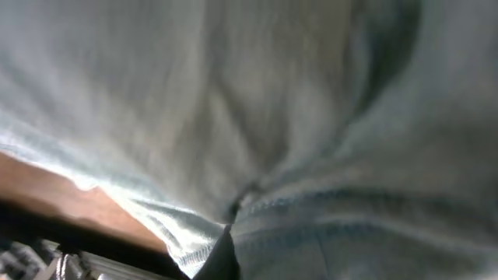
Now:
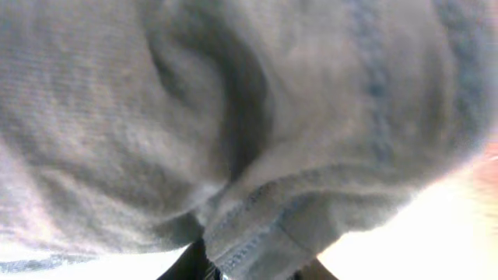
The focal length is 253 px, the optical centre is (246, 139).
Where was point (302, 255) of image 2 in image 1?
on the gripper
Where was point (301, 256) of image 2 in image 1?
on the gripper
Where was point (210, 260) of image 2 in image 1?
on the gripper
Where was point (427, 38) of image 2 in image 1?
out of view
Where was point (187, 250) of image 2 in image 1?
on the gripper
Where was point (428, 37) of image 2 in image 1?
out of view
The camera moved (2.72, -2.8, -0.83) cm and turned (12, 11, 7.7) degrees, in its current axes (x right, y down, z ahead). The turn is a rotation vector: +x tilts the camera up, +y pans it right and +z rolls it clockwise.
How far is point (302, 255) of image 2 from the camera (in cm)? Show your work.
Same point in image 1: it moves with the camera, so can't triangulate
Depth ≈ 6.5 cm
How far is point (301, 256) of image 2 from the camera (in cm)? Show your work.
Same point in image 1: it moves with the camera, so can't triangulate
Depth ≈ 6.5 cm
